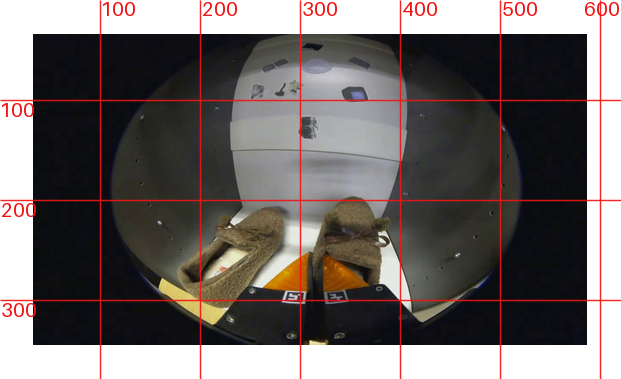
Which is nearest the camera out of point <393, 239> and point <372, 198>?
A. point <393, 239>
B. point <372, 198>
A. point <393, 239>
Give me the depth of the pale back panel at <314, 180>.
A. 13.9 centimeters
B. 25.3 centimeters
B. 25.3 centimeters
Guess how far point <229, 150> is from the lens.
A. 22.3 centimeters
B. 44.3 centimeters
A. 22.3 centimeters
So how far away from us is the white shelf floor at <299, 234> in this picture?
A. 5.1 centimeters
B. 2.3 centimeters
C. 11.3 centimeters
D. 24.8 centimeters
D. 24.8 centimeters
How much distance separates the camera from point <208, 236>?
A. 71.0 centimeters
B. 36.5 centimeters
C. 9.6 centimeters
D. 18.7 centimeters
D. 18.7 centimeters
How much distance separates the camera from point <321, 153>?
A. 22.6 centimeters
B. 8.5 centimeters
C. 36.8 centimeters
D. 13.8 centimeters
A. 22.6 centimeters
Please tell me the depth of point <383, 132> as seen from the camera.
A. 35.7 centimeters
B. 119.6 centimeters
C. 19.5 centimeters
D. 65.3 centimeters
C. 19.5 centimeters
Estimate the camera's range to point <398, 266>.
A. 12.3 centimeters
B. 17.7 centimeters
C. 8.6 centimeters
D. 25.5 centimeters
B. 17.7 centimeters
